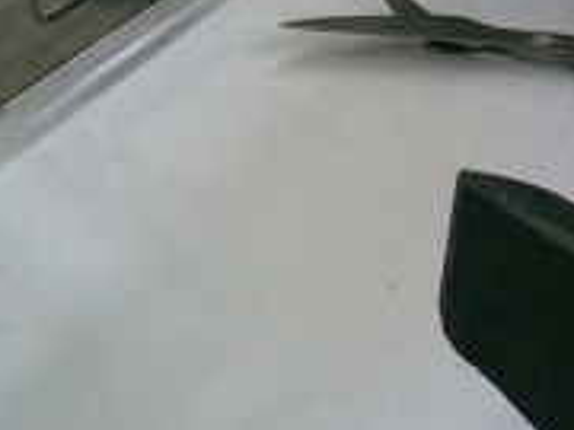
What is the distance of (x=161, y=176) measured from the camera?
0.268m

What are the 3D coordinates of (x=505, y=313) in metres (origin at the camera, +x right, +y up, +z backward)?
(0.026, -0.012, -0.093)

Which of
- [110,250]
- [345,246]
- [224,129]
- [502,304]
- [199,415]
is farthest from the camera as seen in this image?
[224,129]

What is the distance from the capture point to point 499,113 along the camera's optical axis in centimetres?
33.1

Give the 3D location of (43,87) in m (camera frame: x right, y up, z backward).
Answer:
(-0.104, 0.054, -0.280)

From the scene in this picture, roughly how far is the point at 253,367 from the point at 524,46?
21.8 cm

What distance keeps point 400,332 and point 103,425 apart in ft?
0.346

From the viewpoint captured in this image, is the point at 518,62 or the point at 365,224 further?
the point at 518,62

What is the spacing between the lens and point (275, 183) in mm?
279

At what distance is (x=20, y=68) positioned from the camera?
26.3 centimetres

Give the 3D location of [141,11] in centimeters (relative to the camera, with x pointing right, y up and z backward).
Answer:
(-6.9, 9.8, -31.9)

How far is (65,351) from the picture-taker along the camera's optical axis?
0.717ft

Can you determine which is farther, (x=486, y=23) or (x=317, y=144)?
(x=486, y=23)

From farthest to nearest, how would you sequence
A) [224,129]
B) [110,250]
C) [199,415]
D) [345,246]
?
[224,129] → [345,246] → [110,250] → [199,415]

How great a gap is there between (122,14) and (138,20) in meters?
0.012

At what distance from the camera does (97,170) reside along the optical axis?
0.862ft

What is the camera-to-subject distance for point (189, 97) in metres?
0.296

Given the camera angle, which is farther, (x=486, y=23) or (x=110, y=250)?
(x=486, y=23)

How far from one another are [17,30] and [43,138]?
1.75 inches

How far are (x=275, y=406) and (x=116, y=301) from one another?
0.203ft

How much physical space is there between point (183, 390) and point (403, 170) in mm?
132

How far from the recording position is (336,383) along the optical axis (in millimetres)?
237

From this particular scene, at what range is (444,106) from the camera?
32.7cm
